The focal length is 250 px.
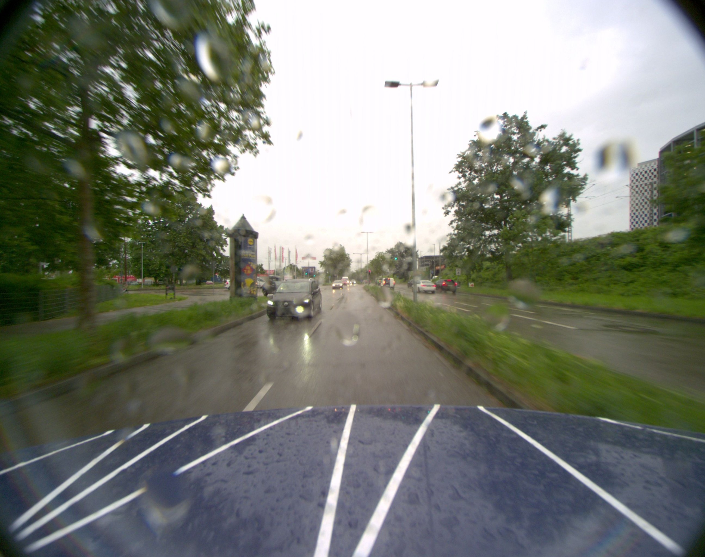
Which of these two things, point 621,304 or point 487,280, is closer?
point 621,304

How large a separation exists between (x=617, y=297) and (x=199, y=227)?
67.1 m

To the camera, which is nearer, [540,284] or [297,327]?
[297,327]

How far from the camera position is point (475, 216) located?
34.2 meters

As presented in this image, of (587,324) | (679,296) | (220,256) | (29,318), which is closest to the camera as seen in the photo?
(587,324)

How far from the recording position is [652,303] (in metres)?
13.4

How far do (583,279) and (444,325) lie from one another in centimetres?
2730

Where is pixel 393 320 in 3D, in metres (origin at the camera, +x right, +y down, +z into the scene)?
(1.55, 1.57, 9.80)

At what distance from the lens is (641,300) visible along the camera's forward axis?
1514 cm

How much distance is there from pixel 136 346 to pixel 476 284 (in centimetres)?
4160

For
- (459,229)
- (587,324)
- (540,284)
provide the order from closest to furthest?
(587,324) → (540,284) → (459,229)

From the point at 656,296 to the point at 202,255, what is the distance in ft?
220

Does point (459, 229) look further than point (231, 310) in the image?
Yes

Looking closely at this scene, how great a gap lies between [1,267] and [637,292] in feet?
262

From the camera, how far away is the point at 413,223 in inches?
426

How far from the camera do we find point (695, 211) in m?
9.33

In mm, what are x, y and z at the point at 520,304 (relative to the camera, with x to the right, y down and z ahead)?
(13134, 1855, 19495)

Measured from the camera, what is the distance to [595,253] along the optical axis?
26.7 meters

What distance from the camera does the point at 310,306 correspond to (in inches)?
392

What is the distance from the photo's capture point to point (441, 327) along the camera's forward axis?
598 centimetres

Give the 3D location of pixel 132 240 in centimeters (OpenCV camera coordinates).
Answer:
(-1105, -202, 1237)

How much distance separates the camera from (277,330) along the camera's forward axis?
8.34 metres

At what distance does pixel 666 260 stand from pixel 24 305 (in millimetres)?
38694
